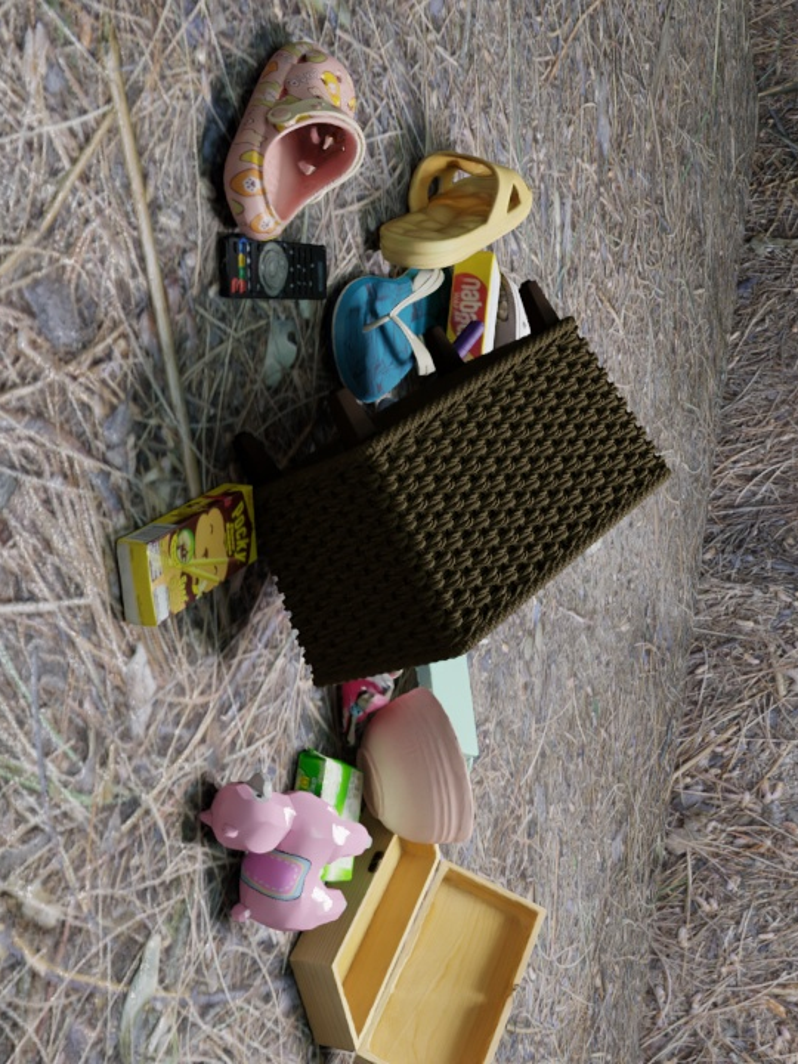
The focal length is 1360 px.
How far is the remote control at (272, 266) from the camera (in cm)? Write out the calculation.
Opposite edges: (218, 265), (327, 267)
Physical size parallel to the image plane ≈ 8.5 cm
Size in pixels = √((327 − 218)² + (267 − 265)²) = 109 px
Depth = focal length × physical size ÷ size in pixels = 1360 × 8.5 ÷ 109 = 106.1 cm
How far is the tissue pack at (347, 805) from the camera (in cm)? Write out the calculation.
Opposite edges: (328, 756), (328, 883)
Physical size parallel to the image plane ≈ 11.3 cm
Size in pixels = 883 − 756 = 127 px
Depth = focal length × physical size ÷ size in pixels = 1360 × 11.3 ÷ 127 = 121.0 cm
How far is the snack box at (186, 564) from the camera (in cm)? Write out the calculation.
Opposite edges: (120, 590), (254, 520)
Physical size parallel to the image plane ≈ 10.8 cm
Size in pixels = √((254 − 120)² + (590 − 520)²) = 151 px
Depth = focal length × physical size ÷ size in pixels = 1360 × 10.8 ÷ 151 = 97.3 cm
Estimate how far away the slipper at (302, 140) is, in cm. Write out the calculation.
Opposite edges: (337, 59), (255, 240)
Physical size parallel to the image plane ≈ 15.1 cm
Size in pixels = √((337 − 255)² + (240 − 59)²) = 199 px
Depth = focal length × physical size ÷ size in pixels = 1360 × 15.1 ÷ 199 = 103.2 cm
